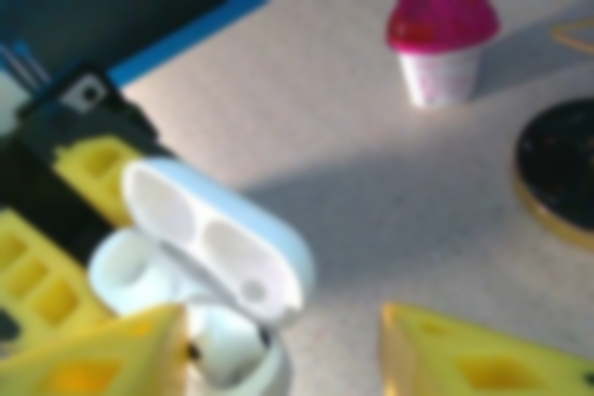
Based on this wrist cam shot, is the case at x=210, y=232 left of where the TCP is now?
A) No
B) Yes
B
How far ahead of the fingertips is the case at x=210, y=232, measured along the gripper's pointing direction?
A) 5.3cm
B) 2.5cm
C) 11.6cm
B
